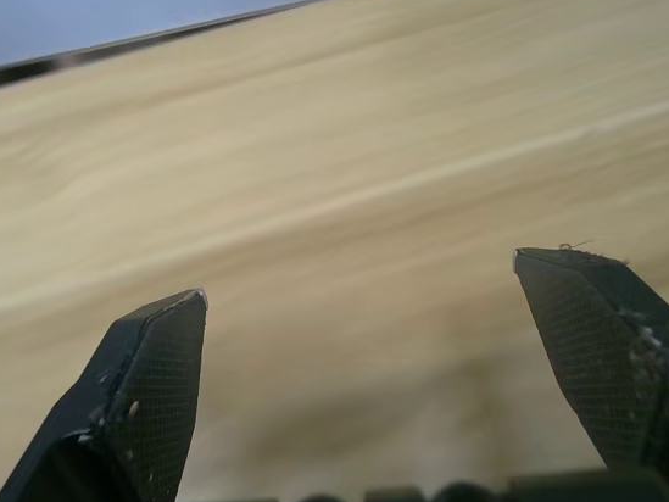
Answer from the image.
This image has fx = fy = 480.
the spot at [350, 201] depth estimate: 0.18 meters.
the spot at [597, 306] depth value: 0.07 meters.
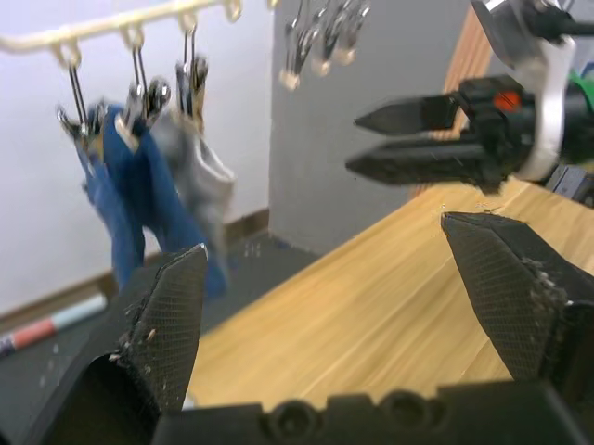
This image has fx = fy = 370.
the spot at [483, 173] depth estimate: 0.21 meters.
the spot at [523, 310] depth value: 0.07 meters.
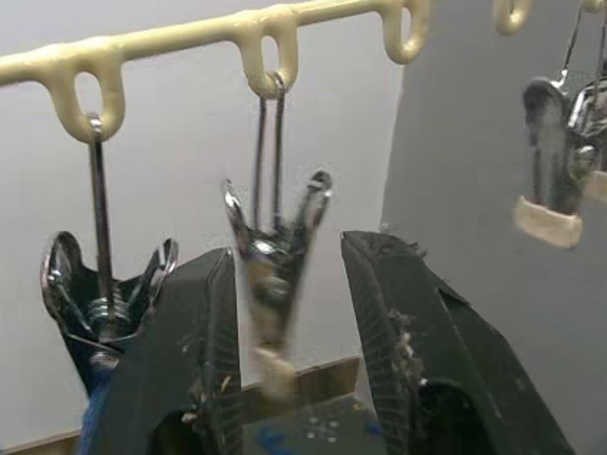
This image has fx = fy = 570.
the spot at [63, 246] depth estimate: 0.14 meters.
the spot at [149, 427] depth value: 0.06 meters.
